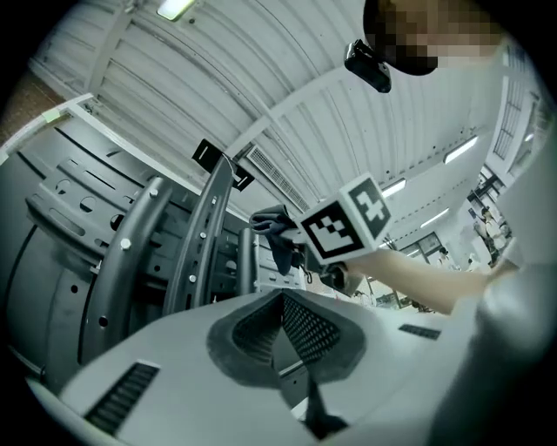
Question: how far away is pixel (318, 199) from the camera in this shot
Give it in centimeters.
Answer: 206.7

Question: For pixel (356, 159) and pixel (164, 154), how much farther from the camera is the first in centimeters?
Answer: 41.7

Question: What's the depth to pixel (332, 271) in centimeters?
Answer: 16.5

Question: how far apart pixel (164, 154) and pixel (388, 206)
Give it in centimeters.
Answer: 189.6

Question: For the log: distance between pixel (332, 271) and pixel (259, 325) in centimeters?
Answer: 12.5

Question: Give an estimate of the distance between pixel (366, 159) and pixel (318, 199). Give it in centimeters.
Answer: 93.2

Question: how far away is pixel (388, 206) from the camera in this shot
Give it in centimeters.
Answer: 11.7

